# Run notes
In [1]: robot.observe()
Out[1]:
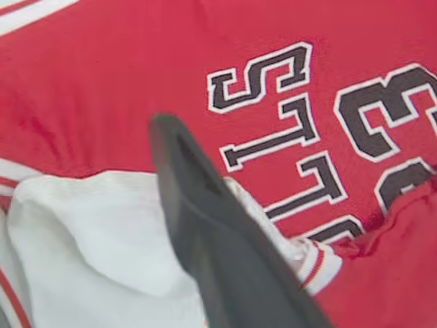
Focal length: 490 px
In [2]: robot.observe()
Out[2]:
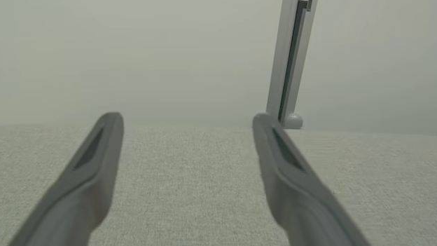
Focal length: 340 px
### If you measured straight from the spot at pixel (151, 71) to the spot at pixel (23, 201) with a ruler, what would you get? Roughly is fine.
18 inches

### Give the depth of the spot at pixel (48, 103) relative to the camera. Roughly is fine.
30 inches

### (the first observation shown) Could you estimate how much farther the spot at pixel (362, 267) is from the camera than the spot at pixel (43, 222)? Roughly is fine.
3 inches

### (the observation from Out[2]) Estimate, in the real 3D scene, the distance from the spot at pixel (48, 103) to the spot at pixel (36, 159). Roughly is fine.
18 inches

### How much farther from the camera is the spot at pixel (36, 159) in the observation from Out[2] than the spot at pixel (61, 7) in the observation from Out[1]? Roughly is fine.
5 inches

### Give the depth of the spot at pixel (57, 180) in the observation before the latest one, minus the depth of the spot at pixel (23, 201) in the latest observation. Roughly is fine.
-4 inches

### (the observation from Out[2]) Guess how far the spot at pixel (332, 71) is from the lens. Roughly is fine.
30 inches

